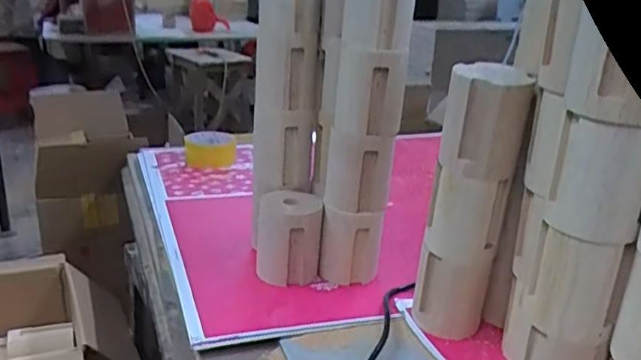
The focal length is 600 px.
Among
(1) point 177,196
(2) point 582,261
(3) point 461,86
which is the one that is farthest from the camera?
(1) point 177,196

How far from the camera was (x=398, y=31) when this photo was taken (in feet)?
2.360

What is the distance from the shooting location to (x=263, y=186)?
0.824 meters

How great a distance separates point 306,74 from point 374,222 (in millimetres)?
229

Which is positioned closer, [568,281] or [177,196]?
[568,281]

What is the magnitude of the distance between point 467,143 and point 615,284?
0.191 metres

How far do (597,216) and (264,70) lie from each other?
52.2 cm

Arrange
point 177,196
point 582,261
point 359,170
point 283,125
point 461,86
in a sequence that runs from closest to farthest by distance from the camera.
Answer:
1. point 582,261
2. point 461,86
3. point 359,170
4. point 283,125
5. point 177,196

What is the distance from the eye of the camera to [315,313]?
2.326 feet

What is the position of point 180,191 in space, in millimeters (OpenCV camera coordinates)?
(-256, 21, 1103)

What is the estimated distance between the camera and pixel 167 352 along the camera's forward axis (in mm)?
683

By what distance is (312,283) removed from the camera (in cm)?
78.0

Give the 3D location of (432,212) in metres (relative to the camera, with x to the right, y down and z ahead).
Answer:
(0.124, 0.036, 0.668)

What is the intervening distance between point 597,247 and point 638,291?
45mm

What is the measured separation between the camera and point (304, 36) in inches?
33.33

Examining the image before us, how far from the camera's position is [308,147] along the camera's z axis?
0.873 meters

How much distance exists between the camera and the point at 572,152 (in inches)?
19.17

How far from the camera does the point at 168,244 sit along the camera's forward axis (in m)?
0.869

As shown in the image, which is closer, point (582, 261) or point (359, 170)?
point (582, 261)

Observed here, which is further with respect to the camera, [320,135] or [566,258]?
[320,135]

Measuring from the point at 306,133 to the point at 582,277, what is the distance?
1.506 feet

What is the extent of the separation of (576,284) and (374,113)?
1.035 feet

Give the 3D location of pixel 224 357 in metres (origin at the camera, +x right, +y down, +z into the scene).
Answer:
(-0.102, 0.188, 0.641)
